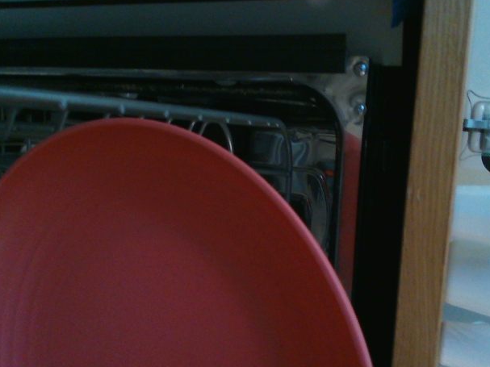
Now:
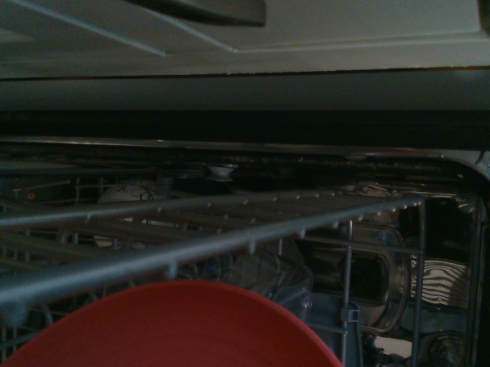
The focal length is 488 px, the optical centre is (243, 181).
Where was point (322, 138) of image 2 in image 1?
[193, 63]
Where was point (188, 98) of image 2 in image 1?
[74, 25]
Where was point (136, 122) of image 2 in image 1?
[30, 49]
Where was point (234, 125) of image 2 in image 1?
[117, 51]
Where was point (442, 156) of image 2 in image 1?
[291, 79]
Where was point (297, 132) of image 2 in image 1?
[172, 58]
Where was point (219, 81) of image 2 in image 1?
[99, 8]
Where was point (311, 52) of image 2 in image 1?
out of view
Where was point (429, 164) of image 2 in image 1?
[286, 88]
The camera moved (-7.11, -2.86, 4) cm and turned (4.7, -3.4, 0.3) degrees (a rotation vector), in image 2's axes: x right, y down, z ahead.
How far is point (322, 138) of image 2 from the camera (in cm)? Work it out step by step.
Same point in image 1: (193, 63)
Lens distortion: small
Without the rotation = (193, 63) rotated by (-4.7, 3.4, -0.3) degrees = (222, 105)
Shift in x = 222 - 322 = -100 px
Pixels from centre = 222 - 243 = -21 px
Depth = (focal length * move right - pixels from centre * move ahead) / shift = (488 * (-7.11) - (-21) * 4) / (-100) = (-3469.68 - (-84)) / (-100) = -3385.68 / (-100) = 33.9 cm
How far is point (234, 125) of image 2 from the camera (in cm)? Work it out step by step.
Same point in image 1: (117, 51)
Lens distortion: small
Without the rotation = (117, 51) rotated by (-4.7, 3.4, -0.3) degrees = (149, 95)
Shift in x = 149 - 234 = -85 px
Pixels from centre = 149 - 243 = -94 px
Depth = (focal length * move right - pixels from centre * move ahead) / shift = (488 * (-7.11) - (-94) * 4) / (-85) = (-3469.68 - (-376)) / (-85) = -3093.68 / (-85) = 36.4 cm
